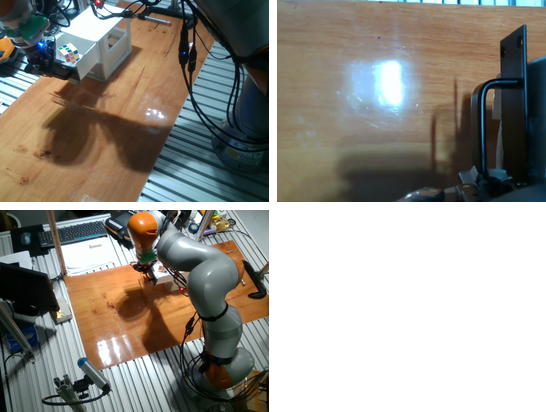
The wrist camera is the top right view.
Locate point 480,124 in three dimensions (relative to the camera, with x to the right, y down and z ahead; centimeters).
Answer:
(3.6, 1.3, 16.3)

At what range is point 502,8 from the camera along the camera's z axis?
385 mm

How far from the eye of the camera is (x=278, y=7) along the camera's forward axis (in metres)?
0.353

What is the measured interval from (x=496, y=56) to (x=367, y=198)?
22.5cm

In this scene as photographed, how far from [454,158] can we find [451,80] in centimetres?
9.3

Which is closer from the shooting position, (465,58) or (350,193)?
(350,193)

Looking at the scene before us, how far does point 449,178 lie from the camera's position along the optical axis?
1.206 feet

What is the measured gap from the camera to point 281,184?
0.344 meters

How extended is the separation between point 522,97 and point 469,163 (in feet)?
0.721

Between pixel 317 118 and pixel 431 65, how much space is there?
0.468 feet

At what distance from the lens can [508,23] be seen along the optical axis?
38.5cm

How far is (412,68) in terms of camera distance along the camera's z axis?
368mm

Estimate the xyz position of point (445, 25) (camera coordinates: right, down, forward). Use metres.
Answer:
(0.041, -0.090, 0.376)

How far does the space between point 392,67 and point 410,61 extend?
0.022 meters

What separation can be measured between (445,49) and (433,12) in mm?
45

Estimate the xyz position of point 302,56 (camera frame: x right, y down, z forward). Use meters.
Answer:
(-0.118, -0.048, 0.353)

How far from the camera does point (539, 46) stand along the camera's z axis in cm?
38.9

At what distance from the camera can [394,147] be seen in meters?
0.361

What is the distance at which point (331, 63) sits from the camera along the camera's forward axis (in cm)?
35.7

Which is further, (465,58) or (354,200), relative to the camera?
(465,58)
